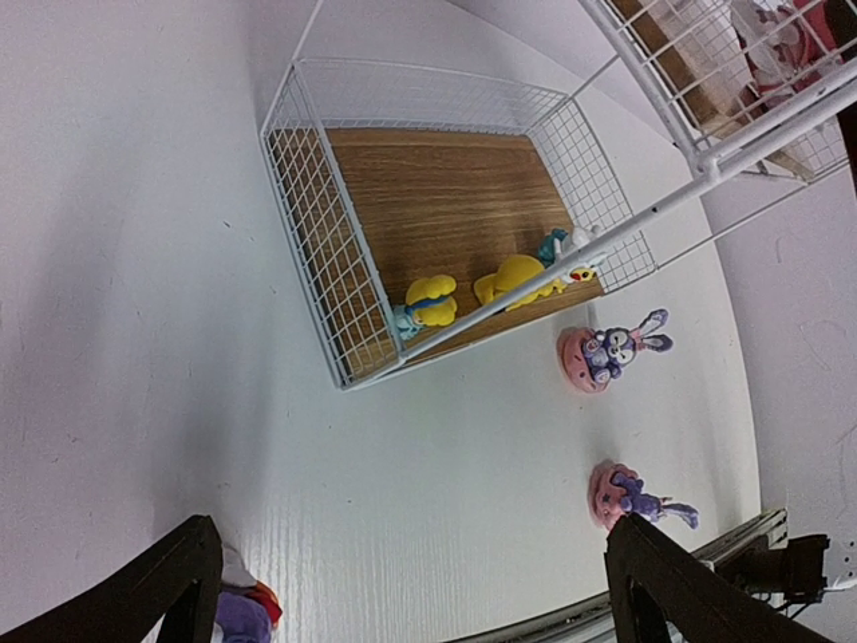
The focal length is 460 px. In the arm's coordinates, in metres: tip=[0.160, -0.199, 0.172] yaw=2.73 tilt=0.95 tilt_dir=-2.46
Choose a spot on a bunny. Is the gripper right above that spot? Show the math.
Bunny: pixel (613, 347)
Where the gripper would land: (249, 501)
Offset right in the picture ≈ 0.283 m
Offset up in the picture ≈ 0.125 m
Picture right, in the arm's axes = (cos(yaw), sin(yaw)) = (cos(2.73), sin(2.73)) = (-0.916, 0.400)
Picture up, in the arm's axes = (-sin(yaw), cos(yaw)) = (-0.400, -0.916)
Move = offset right × picture right + offset up × picture up = 0.283 × (-0.916, 0.400) + 0.125 × (-0.400, -0.916) = (-0.309, -0.001) m
New position = tip + move = (0.160, -0.199) + (-0.309, -0.001) = (-0.149, -0.200) m
Length of the move = √((-0.309)² + (-0.001)²) = 0.309 m
Lined up (within 0.02 m)? 0.309 ≥ 0.02, so no
